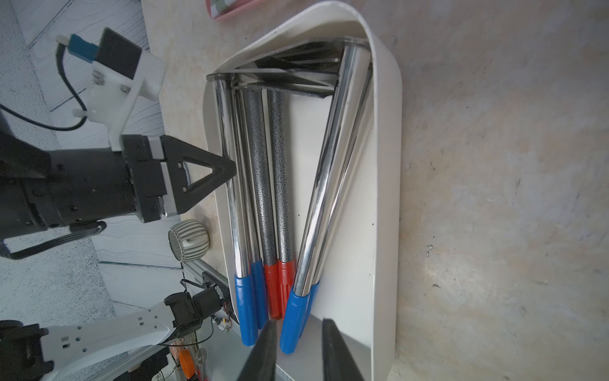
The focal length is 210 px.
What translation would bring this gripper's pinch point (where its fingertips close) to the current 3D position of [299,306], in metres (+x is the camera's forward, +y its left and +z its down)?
(0.169, 0.003, 0.071)

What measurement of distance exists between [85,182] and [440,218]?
28.8 centimetres

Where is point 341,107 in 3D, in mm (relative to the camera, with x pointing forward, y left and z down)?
(168, -32, -68)

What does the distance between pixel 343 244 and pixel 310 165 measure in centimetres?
10.4

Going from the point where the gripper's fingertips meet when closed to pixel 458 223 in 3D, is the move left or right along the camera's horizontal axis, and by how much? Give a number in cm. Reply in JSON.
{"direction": "right", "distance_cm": 13.7}

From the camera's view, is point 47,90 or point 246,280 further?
point 47,90

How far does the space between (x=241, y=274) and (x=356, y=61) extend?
0.876 feet

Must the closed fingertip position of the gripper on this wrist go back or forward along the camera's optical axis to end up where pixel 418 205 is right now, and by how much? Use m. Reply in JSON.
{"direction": "forward", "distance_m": 0.110}

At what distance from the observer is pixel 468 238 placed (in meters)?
0.184

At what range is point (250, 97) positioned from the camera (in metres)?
0.244

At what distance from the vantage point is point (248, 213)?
0.284 m

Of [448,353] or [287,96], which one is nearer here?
[448,353]

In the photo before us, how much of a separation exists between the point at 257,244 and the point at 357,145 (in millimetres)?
193

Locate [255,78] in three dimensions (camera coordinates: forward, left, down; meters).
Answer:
(0.225, 0.048, -0.120)

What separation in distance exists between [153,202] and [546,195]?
11.40 inches

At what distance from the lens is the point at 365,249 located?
0.251 meters

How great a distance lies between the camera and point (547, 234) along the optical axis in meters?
0.151

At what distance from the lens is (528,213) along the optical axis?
15.5 centimetres

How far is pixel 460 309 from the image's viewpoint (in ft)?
0.655

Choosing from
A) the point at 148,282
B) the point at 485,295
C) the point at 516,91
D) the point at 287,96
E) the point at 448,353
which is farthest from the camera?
the point at 148,282

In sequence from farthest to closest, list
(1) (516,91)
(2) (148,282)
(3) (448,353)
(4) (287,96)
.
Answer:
(2) (148,282), (4) (287,96), (3) (448,353), (1) (516,91)

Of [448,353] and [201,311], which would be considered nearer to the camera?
[448,353]

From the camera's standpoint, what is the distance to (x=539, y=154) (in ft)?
0.479

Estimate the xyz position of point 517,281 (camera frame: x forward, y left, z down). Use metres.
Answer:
(0.167, -0.171, 0.059)

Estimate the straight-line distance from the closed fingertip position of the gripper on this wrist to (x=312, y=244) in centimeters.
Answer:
13.0

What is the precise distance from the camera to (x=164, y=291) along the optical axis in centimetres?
72.3

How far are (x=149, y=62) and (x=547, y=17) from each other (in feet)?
0.932
